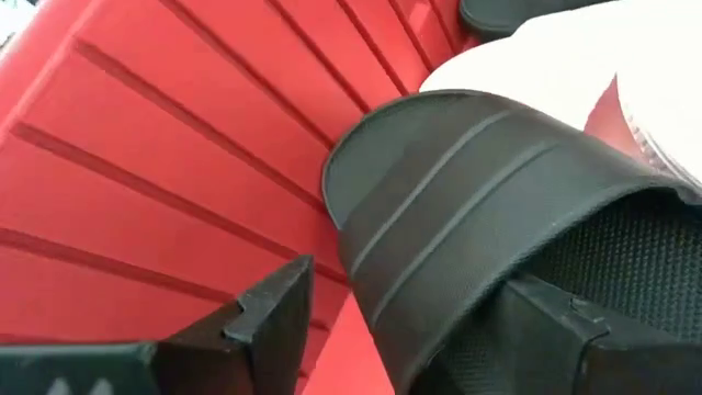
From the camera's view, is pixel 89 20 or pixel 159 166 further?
pixel 159 166

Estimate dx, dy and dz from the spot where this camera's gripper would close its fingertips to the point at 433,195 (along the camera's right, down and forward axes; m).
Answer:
(0.016, -0.021, 0.004)

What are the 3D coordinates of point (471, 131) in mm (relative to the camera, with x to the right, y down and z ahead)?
(39, -23, 118)

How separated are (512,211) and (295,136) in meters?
0.112

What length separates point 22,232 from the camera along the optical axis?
10.8cm

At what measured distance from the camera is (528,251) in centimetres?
8.6

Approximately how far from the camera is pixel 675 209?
99 millimetres

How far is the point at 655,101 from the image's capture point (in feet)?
0.427

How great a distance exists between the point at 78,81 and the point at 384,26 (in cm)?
15.6

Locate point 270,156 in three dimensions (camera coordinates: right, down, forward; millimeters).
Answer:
(-39, -21, 166)

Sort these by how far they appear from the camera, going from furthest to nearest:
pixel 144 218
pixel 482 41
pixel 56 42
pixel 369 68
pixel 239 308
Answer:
pixel 482 41 → pixel 369 68 → pixel 144 218 → pixel 56 42 → pixel 239 308

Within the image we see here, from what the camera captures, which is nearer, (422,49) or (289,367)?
(289,367)

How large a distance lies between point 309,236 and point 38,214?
0.112 m

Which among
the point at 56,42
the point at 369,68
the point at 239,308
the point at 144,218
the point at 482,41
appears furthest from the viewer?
the point at 482,41

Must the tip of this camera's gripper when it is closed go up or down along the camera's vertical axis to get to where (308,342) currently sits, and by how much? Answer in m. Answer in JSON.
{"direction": "down", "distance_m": 0.064}

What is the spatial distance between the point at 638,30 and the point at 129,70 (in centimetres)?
19.9

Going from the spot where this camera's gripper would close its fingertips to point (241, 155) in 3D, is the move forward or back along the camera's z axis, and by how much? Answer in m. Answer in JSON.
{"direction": "forward", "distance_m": 0.046}

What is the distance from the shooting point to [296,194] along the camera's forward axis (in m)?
0.181

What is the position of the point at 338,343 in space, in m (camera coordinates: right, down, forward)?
(-0.009, 0.086, 0.213)

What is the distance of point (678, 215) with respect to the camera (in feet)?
0.323

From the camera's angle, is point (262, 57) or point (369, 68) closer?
point (262, 57)

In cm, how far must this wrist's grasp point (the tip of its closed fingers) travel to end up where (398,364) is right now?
2.9

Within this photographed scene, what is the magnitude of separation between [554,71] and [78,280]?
0.710 ft

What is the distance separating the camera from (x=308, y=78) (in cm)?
17.3

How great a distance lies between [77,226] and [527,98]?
195mm

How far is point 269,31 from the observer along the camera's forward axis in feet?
0.503

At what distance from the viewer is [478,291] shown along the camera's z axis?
0.088m
